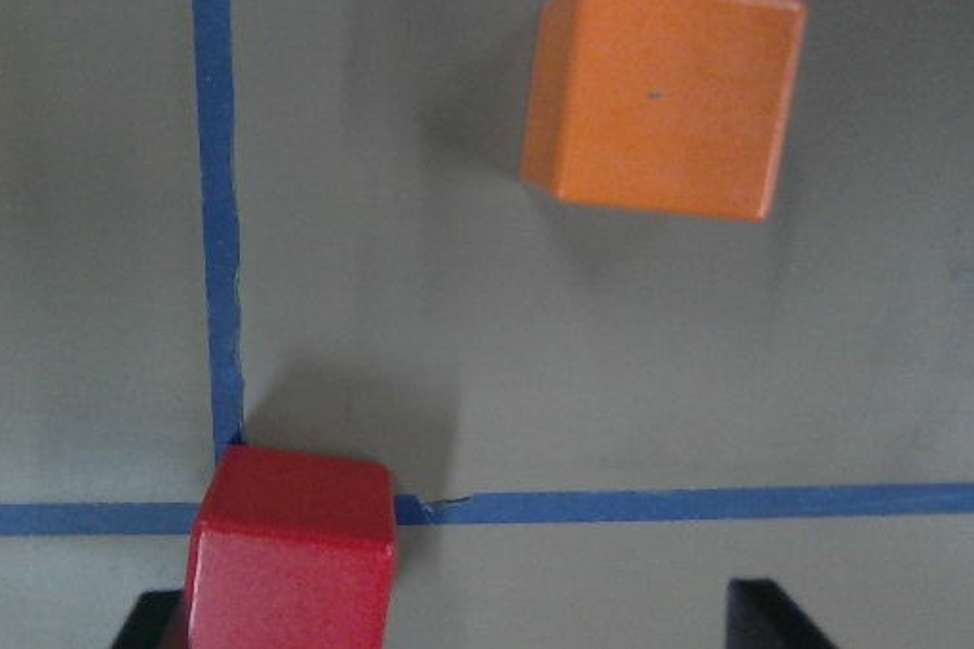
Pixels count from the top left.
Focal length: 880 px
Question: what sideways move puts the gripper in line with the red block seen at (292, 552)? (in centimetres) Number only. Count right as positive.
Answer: -3.5

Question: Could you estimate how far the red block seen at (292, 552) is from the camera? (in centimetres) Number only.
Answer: 21.1

